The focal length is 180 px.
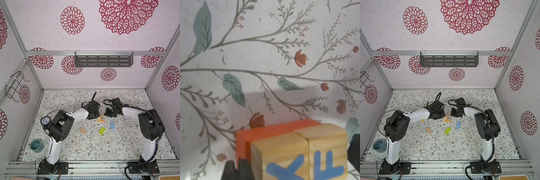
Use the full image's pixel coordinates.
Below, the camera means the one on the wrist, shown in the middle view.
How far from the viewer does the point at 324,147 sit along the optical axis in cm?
11.8

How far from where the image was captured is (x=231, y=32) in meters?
0.109

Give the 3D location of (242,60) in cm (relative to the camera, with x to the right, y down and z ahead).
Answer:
(-1.9, -1.8, 11.6)

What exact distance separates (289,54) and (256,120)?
0.049 m

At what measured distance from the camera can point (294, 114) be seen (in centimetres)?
14.3

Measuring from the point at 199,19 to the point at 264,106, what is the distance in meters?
0.067

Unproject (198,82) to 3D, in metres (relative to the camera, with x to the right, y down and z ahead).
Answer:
(-0.042, -0.004, 0.104)

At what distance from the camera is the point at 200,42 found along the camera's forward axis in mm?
101

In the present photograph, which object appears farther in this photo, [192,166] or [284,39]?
[284,39]

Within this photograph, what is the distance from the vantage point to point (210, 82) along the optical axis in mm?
107

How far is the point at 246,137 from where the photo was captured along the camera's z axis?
0.111m

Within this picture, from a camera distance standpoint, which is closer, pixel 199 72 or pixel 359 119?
pixel 199 72

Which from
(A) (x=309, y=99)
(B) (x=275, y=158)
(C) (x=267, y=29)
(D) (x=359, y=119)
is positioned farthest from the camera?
(D) (x=359, y=119)

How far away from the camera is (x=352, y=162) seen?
0.440 feet

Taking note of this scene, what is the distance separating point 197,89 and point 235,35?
0.126ft

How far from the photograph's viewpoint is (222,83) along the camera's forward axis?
0.111 metres
